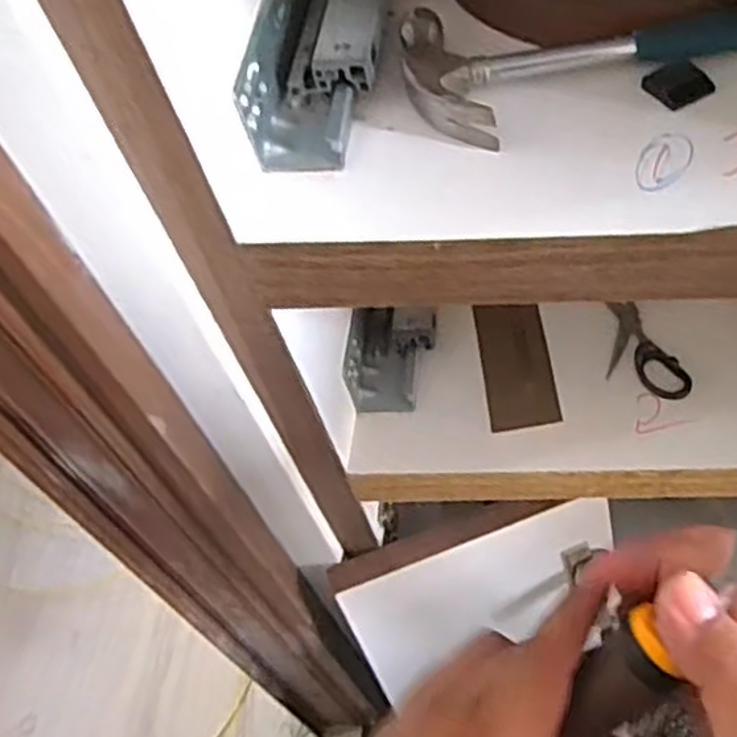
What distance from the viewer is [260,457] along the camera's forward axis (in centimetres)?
54.6

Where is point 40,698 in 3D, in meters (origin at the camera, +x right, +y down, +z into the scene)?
(-0.368, 0.387, 1.058)

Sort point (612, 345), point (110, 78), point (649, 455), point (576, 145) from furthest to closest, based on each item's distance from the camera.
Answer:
point (612, 345), point (649, 455), point (576, 145), point (110, 78)

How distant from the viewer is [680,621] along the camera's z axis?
0.797 ft

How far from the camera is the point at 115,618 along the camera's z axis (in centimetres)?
109.6

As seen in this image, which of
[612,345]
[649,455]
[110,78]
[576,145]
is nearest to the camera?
[110,78]

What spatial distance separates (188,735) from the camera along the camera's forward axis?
996 mm

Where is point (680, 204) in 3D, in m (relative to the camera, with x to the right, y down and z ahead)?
(0.146, -0.077, 0.370)

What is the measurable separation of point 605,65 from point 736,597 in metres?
0.293

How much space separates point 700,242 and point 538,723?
221 mm

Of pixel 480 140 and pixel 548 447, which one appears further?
pixel 548 447

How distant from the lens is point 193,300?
1.462 ft

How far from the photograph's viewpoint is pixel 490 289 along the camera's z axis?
1.349ft

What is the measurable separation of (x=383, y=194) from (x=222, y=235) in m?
0.077

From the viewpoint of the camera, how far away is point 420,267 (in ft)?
1.323

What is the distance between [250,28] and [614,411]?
32.7 centimetres

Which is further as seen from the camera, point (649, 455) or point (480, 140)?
point (649, 455)

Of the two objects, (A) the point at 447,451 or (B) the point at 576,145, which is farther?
(A) the point at 447,451

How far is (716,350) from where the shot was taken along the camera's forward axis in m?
0.570

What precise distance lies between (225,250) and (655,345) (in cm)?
32.5

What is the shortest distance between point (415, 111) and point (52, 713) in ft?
2.946

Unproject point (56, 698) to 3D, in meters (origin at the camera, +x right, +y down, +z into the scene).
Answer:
(-0.352, 0.389, 1.060)

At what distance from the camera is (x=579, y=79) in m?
0.432
